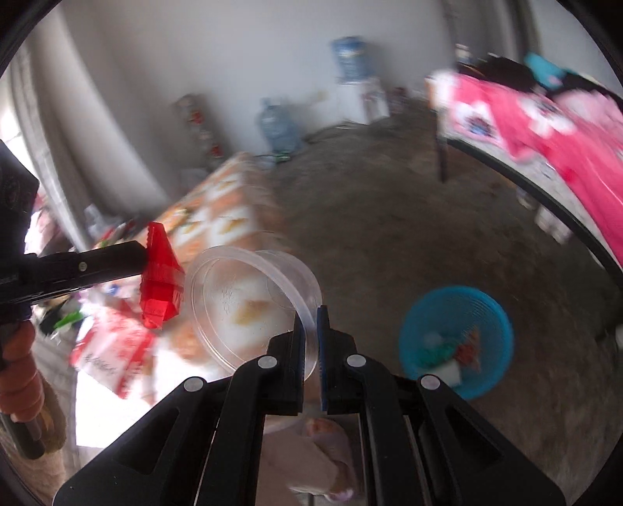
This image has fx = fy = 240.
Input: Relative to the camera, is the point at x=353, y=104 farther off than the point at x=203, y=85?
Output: Yes.
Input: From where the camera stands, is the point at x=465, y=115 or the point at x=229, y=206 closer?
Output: The point at x=229, y=206.
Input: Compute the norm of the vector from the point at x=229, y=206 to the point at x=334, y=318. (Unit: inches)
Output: 19.9 inches.
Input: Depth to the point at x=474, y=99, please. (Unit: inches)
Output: 20.6 inches.
